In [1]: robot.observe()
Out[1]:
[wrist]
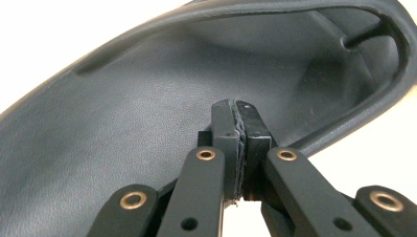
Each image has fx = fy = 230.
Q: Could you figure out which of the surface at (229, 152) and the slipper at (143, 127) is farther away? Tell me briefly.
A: I think the slipper at (143, 127).
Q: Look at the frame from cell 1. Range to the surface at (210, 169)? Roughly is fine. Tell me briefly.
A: The surface at (210, 169) sits about 7 cm away.
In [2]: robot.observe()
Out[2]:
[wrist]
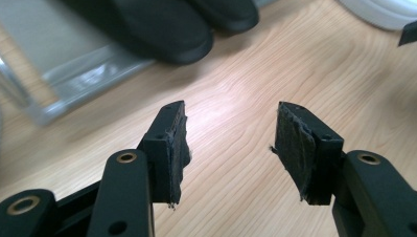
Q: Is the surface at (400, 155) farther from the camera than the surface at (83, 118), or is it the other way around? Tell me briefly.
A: The surface at (400, 155) is farther.
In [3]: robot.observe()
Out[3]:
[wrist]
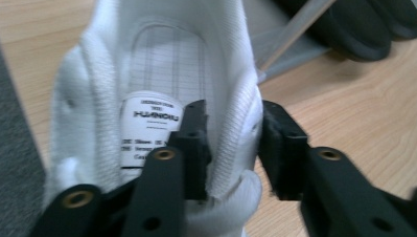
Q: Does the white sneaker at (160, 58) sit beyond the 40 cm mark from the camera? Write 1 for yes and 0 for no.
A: 0
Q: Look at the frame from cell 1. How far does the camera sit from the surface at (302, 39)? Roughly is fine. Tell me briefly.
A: The surface at (302, 39) sits about 17 cm away.
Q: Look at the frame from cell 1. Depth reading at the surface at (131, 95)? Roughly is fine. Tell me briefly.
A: 15 cm.
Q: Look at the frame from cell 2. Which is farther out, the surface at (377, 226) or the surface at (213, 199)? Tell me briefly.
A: Looks like the surface at (213, 199).
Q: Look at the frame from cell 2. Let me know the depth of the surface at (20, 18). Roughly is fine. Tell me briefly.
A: Depth: 24 cm.
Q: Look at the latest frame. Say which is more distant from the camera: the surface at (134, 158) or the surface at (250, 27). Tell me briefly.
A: The more distant is the surface at (250, 27).
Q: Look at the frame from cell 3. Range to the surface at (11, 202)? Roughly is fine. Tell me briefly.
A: Estimated at 62 cm.
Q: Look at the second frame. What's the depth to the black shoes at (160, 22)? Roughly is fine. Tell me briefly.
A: Maybe 24 cm.
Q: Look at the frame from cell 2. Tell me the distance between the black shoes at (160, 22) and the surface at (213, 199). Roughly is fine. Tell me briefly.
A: The distance is about 19 cm.
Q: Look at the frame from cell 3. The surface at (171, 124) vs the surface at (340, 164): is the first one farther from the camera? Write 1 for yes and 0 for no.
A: 1
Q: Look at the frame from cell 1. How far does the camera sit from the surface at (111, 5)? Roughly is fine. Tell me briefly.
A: 14 cm.
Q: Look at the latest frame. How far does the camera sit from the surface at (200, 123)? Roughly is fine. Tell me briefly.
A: It's 9 cm away.
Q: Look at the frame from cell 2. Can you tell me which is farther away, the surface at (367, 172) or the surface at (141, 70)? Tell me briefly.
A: Probably the surface at (141, 70).
